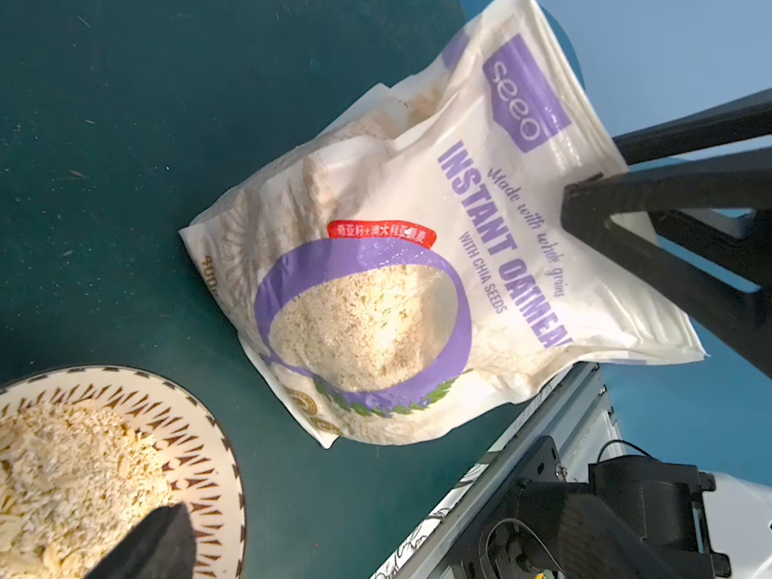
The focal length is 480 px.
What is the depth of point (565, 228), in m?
0.160
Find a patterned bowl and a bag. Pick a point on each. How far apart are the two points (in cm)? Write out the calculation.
Patterned bowl: pixel (160, 408), depth ≈ 17.9 cm
Bag: pixel (409, 292), depth ≈ 18.2 cm
Offset across the image ≈ 10.1 cm
Depth offset = 18.2 − 17.9 = 0.3 cm
Distance = √(offset across the image² + depth offset²) = √(10.1² + 0.3²) = 10.1 cm
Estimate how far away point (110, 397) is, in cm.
17.1
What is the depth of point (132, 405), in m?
0.176
